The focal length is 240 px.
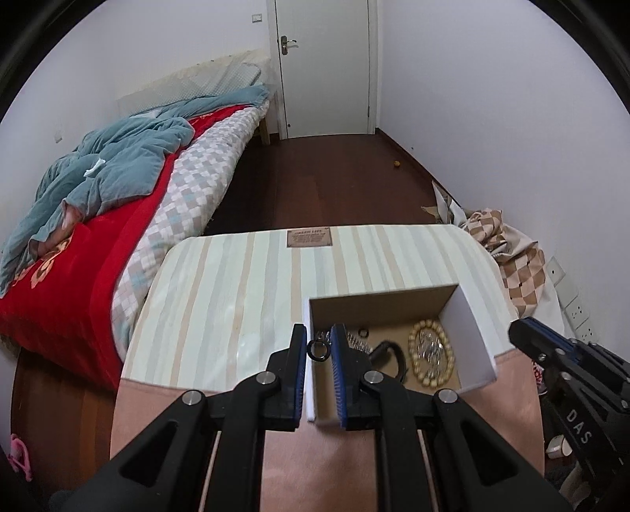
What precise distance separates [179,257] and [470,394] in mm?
503

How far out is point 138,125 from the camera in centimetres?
67.3

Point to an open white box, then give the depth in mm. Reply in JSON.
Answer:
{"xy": [474, 329], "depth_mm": 214}

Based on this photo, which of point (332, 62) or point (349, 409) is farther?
point (332, 62)

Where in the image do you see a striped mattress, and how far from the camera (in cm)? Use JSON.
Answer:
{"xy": [236, 284], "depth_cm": 35.2}

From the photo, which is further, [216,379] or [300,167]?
[300,167]

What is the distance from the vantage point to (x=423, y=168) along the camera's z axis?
1.444 metres

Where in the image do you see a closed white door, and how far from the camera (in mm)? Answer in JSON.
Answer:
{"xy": [323, 67], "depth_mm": 1593}

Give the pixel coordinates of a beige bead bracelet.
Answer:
(431, 355)

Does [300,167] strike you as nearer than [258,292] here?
No

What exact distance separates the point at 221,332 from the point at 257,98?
5.572 feet

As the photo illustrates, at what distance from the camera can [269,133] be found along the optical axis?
80.82 inches

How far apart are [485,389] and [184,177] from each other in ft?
2.625

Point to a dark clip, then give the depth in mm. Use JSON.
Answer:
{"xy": [388, 355], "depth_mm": 268}

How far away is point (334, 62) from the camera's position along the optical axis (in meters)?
1.561

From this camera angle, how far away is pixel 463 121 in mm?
891

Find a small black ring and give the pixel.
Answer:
[318, 351]

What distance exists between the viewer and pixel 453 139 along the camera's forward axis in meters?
1.029

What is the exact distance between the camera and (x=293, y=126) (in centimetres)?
203.2

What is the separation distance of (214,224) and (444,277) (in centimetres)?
118.3

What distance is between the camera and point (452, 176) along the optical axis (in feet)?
3.737

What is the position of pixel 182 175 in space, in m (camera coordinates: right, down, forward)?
(-0.386, -0.264, 0.580)

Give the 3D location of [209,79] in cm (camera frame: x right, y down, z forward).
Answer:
(-90.5, -158.6, 142.6)
